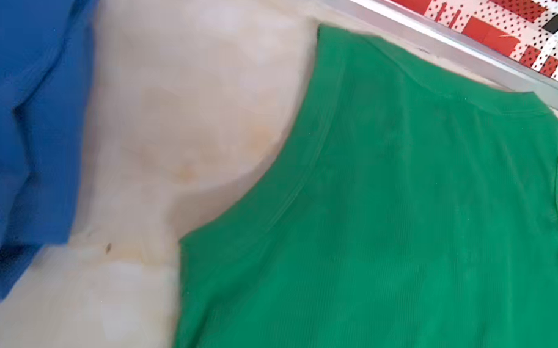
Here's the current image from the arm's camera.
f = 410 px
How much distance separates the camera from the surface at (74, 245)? 24.6 cm.
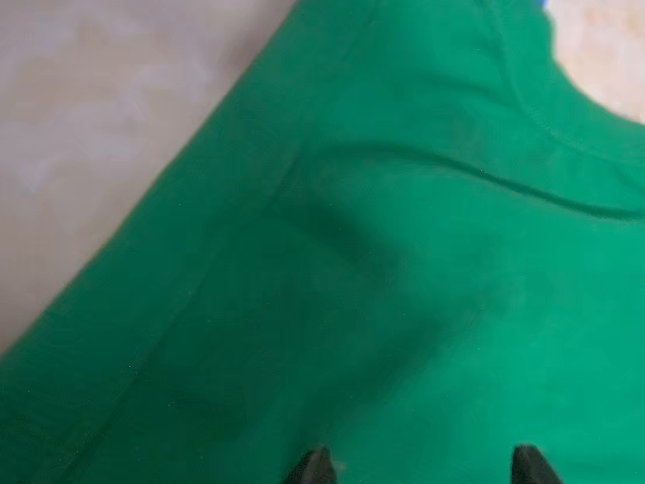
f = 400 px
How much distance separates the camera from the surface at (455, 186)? 13.2 cm.
